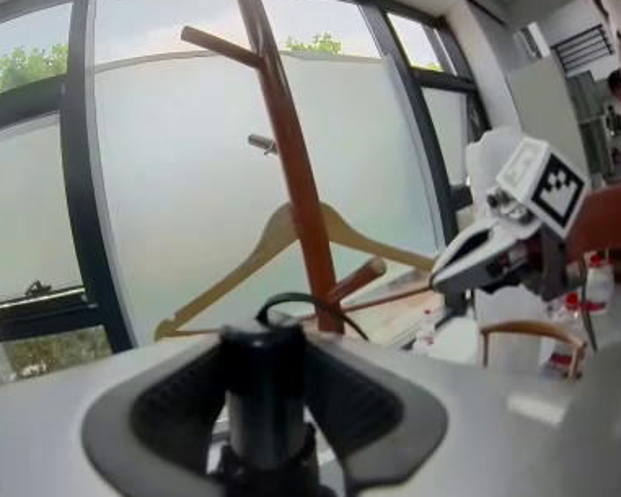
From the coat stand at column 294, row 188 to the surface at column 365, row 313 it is 120.4 cm.
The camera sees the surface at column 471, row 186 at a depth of 92.9 cm.
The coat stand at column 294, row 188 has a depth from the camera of 26.1 cm.
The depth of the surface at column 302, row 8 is 102.7 cm.
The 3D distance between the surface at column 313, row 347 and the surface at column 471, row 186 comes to 109.5 cm.
